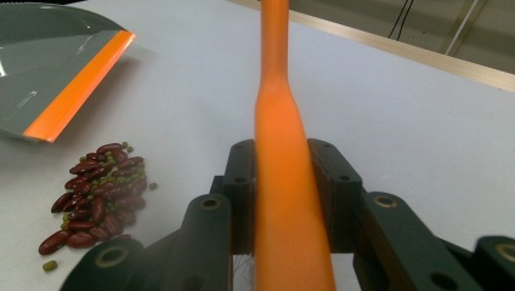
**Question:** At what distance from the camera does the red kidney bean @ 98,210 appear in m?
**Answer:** 0.153 m.

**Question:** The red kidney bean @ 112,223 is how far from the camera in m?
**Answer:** I'd say 0.152 m.

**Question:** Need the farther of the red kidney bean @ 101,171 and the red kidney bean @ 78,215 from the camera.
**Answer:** It would be the red kidney bean @ 101,171.

